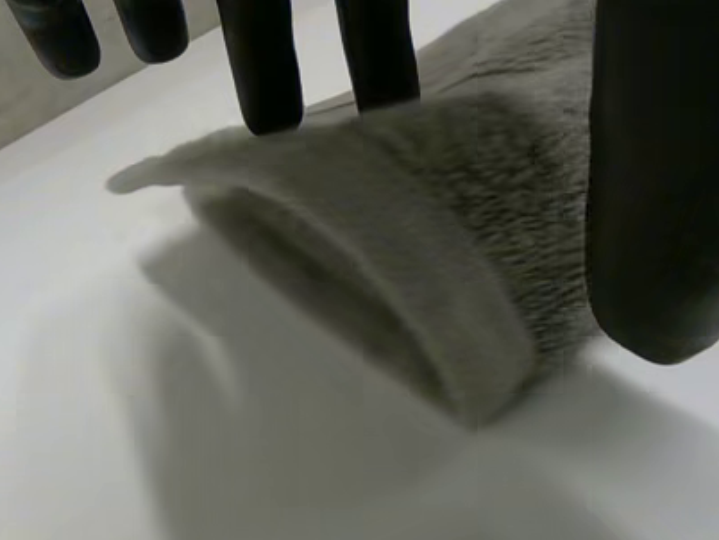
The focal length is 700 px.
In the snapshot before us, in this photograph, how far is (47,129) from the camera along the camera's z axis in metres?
0.590

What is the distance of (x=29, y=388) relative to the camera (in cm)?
26.9

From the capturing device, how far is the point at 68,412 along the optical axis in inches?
9.88

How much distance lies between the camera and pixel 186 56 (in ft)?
1.972

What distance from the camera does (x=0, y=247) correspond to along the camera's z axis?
1.280 ft

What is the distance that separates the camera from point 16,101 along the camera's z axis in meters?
0.600
